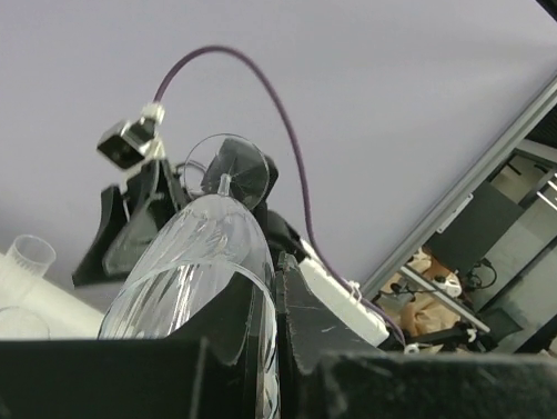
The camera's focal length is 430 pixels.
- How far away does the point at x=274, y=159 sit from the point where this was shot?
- 82.7 centimeters.
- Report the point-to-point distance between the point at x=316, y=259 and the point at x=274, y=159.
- 32.9 centimeters.
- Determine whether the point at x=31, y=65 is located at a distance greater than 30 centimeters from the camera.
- Yes.
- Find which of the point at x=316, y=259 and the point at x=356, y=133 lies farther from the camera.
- The point at x=356, y=133.
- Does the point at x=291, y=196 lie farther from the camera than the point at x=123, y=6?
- Yes.
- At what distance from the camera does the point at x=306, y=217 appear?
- 82.8 centimeters.
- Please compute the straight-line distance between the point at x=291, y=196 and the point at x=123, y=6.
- 44.9 centimeters.
